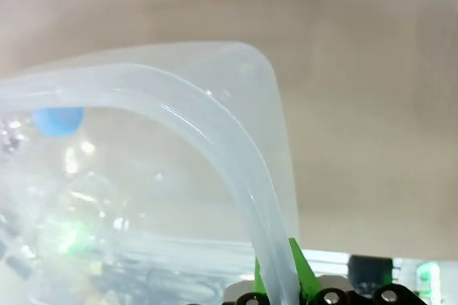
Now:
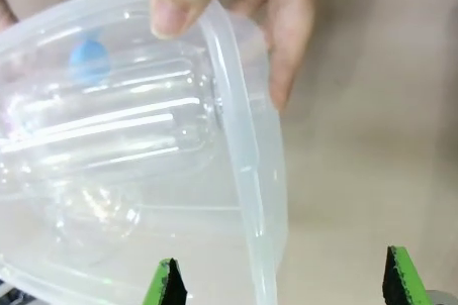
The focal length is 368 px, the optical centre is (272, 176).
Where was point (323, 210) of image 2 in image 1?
[291, 6]
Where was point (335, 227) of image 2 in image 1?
[309, 26]
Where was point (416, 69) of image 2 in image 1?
out of view
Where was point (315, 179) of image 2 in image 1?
out of view
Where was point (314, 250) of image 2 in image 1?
[289, 62]
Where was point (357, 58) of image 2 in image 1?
out of view
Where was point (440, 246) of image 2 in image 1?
[441, 35]
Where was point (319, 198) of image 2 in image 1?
out of view
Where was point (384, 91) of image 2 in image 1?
out of view
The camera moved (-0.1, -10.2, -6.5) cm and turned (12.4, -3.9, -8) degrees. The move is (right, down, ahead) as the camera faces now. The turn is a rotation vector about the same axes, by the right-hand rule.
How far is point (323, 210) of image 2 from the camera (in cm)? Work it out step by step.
In image 1: (291, 6)
Lens distortion: too large to triangulate
Depth ≈ 35.2 cm
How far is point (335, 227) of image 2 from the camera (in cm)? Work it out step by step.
In image 1: (309, 26)
Lens distortion: too large to triangulate
Depth ≈ 35.5 cm
